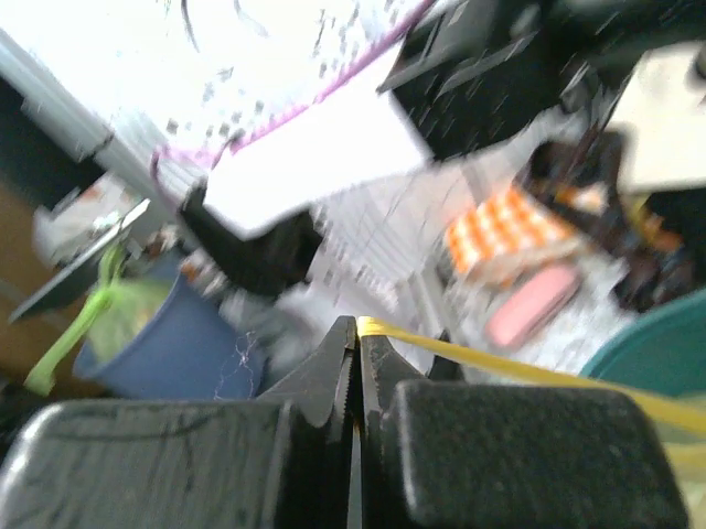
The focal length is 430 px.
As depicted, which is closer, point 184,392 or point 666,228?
point 666,228

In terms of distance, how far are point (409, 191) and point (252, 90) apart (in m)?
0.30

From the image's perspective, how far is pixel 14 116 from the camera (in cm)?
68.3

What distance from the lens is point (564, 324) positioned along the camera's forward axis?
2.042ft

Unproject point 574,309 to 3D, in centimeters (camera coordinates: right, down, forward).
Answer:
(32.5, 5.7, 63.0)

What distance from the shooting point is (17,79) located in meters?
0.57

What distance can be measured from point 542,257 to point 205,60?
1.848 ft

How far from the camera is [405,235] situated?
0.81 meters

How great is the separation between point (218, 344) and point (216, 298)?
18.85 inches

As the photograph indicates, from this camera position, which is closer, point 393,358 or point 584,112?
point 393,358

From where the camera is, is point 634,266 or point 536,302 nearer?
point 634,266

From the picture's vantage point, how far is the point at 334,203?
0.75 meters

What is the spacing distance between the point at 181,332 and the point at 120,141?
1.041 feet

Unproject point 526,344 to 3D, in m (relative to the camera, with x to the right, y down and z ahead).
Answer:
(0.253, 0.108, 0.629)

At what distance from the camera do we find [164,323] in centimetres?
70.4

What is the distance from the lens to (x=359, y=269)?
2.789 feet

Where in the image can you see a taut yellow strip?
(530, 374)

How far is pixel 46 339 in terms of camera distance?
3.25m
